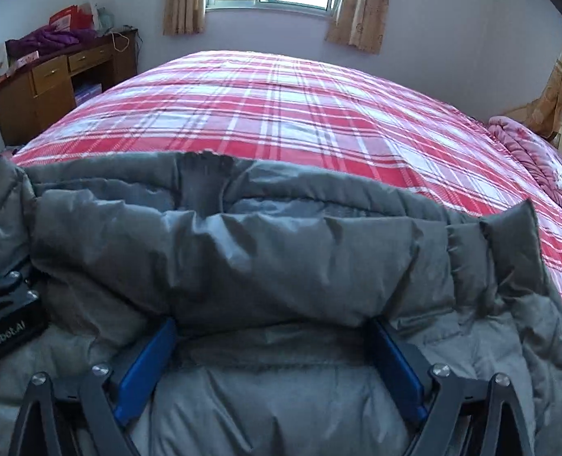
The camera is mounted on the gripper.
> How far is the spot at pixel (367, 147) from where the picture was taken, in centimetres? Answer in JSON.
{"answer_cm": 29.1}
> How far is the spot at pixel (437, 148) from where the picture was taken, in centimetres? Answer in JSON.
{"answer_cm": 36.7}
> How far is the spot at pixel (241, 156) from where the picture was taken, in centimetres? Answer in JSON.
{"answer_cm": 23.1}
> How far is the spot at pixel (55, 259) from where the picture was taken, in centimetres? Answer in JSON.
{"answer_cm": 8.0}
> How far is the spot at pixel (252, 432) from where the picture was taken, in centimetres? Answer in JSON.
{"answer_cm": 6.8}
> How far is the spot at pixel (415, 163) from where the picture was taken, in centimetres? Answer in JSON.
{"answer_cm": 28.9}
